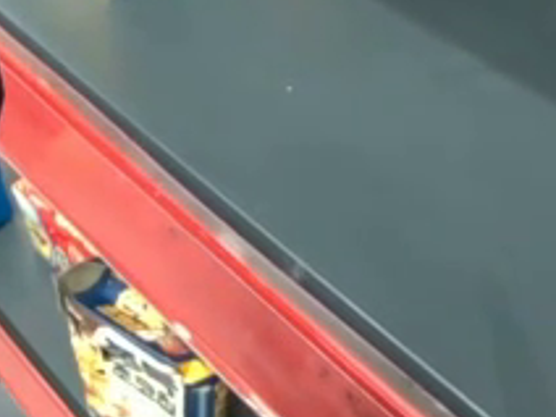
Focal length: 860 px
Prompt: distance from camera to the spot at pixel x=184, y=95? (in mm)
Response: The depth of the spot at pixel x=184, y=95 is 331 millimeters.

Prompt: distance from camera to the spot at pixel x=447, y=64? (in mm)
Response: The depth of the spot at pixel x=447, y=64 is 341 millimeters.

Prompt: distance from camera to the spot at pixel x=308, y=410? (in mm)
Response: The depth of the spot at pixel x=308, y=410 is 286 millimeters.

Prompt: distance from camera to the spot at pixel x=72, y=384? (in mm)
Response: The depth of the spot at pixel x=72, y=384 is 672 millimeters.

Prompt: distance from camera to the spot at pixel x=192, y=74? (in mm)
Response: The depth of the spot at pixel x=192, y=74 is 338 millimeters.

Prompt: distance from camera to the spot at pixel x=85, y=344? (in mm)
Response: The depth of the spot at pixel x=85, y=344 is 562 millimeters.

